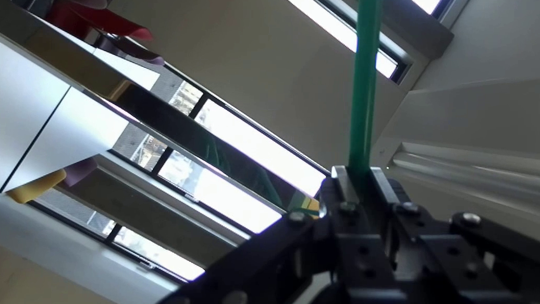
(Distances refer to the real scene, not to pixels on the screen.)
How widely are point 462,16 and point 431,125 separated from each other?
2.338 m

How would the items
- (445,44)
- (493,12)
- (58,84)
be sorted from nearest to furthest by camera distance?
(58,84), (493,12), (445,44)

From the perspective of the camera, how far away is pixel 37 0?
2.383 meters

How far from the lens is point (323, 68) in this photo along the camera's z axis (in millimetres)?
3699

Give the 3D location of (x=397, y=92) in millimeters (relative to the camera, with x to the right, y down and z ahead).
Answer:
(1404, -652, 3831)

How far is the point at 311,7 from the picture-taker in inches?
156.63

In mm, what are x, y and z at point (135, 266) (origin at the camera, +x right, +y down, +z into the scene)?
(-1365, 1172, 3739)

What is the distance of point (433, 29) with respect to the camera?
12.372ft

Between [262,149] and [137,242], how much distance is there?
166.5cm

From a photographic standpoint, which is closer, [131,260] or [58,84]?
[58,84]

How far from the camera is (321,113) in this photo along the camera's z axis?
3737 mm

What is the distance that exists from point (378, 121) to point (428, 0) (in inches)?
63.77

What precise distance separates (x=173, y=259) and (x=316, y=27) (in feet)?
9.567

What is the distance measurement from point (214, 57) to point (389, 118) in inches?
76.99

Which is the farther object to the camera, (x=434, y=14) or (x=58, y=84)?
(x=434, y=14)

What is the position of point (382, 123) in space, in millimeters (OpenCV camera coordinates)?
(1230, -312, 3815)

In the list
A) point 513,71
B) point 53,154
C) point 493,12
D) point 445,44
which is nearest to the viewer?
point 53,154

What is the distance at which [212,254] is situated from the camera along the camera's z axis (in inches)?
138.54

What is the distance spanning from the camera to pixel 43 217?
3.638 meters

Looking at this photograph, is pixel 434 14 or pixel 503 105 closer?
pixel 503 105

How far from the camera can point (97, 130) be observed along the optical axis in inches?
96.16

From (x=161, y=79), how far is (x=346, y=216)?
392.7 centimetres

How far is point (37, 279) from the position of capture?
9.593 ft
